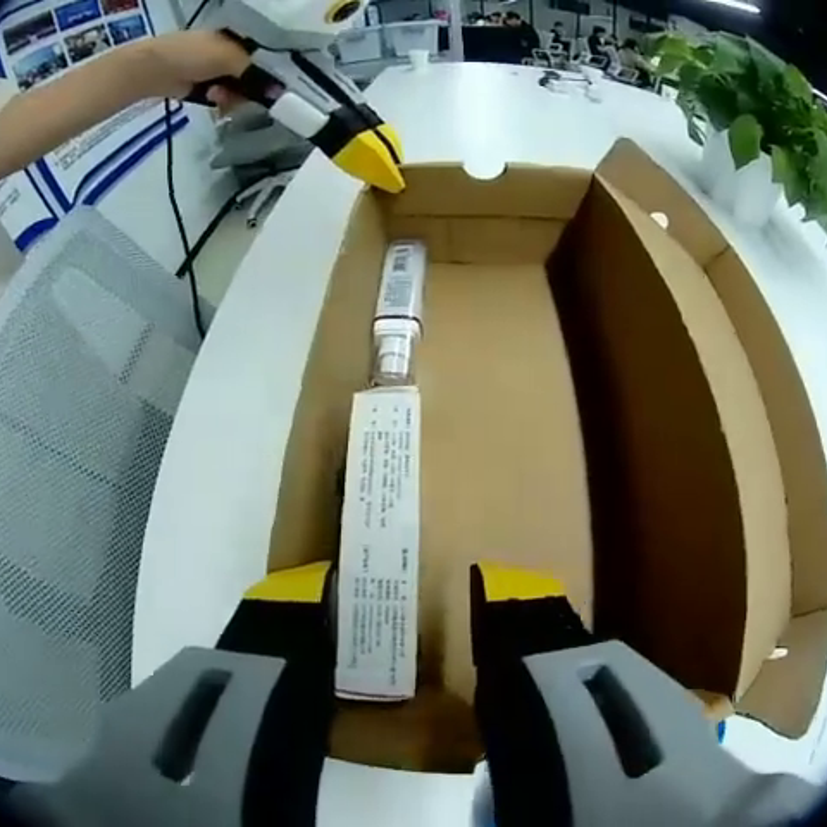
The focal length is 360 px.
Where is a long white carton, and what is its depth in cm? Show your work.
Pixel: (379, 534)
Opposite edges: (341, 542), (417, 544)
Span in pixels = √((417 - 341)² + (544 - 542)²) = 76 px
Actual span ≈ 2.5 cm
Depth = focal length · actual span / span in pixels = 360 · 2.5 / 76 = 11.8 cm
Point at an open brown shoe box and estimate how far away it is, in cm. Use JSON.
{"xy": [307, 448], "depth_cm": 13.0}
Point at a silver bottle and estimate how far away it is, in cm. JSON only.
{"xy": [397, 310], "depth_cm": 21.0}
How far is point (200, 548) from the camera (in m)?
0.184
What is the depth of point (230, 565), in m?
0.178
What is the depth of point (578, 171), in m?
0.181
